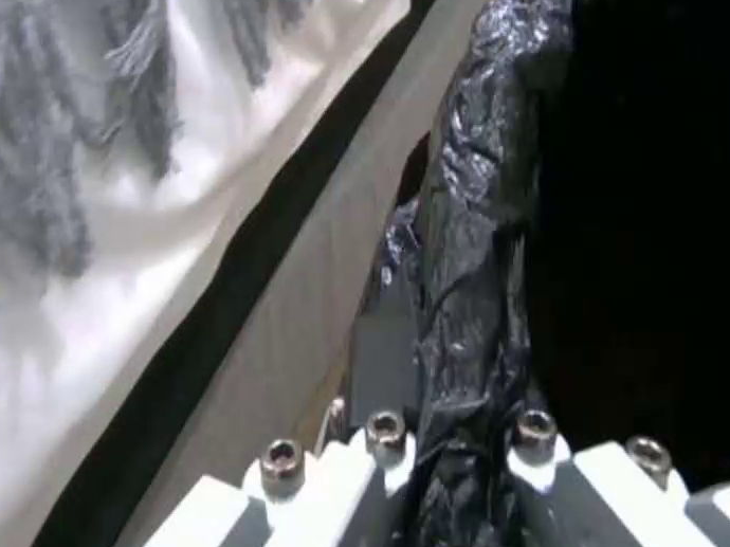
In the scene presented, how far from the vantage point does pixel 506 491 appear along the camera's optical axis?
95 mm

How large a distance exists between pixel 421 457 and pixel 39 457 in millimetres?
213

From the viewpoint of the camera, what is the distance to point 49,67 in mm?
221

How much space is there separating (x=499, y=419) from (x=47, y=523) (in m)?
0.281

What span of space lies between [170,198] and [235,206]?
7.4 cm

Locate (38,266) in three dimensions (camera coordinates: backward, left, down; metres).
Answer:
(-0.225, 0.141, -0.002)

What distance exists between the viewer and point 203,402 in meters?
0.399

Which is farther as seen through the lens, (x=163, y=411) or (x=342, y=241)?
(x=342, y=241)

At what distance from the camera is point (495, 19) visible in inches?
5.45

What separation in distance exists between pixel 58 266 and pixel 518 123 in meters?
0.208

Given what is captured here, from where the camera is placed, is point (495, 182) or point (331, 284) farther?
point (331, 284)

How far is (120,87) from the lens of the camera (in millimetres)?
253

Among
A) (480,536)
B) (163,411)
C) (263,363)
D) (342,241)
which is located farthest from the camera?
(342,241)

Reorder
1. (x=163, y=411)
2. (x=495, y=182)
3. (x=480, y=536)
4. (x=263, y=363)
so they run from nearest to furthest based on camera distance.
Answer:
(x=480, y=536) → (x=495, y=182) → (x=163, y=411) → (x=263, y=363)

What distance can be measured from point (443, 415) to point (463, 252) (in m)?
0.028

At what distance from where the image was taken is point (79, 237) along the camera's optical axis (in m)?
0.242

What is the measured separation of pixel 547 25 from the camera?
0.136 m

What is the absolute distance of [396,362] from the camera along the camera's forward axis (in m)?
0.106

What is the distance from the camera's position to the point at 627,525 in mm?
69

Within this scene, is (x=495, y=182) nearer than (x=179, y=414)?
Yes

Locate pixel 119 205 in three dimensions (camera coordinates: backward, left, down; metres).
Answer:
(-0.260, 0.122, -0.025)

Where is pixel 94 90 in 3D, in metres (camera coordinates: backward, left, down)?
(-0.240, 0.123, -0.063)
